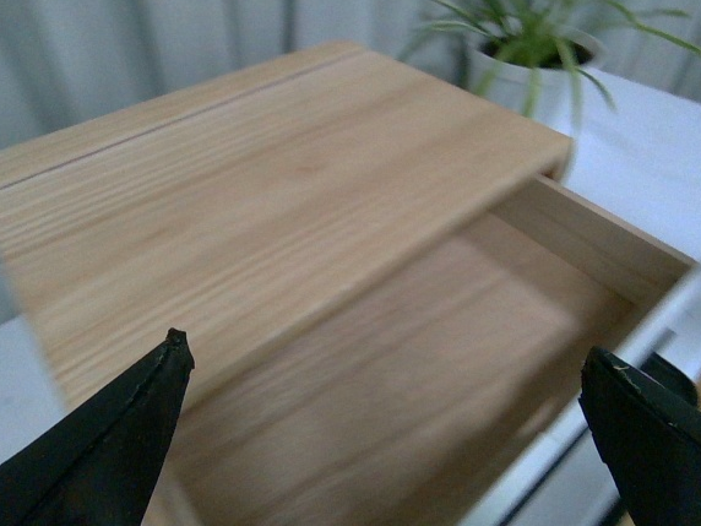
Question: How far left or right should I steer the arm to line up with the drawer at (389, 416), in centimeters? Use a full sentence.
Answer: With respect to the gripper tips, the lateral displacement of the drawer at (389, 416) is 2.4 cm right.

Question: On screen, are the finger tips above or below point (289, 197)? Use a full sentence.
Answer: The finger tips appear below point (289, 197) in the photo.

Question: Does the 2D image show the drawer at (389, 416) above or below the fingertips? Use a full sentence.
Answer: In the 2D image, the drawer at (389, 416) is below the fingertips.

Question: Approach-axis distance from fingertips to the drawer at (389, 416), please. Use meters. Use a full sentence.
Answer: The fingertips would draw level with the drawer at (389, 416) after a forward move of 0.119 m.

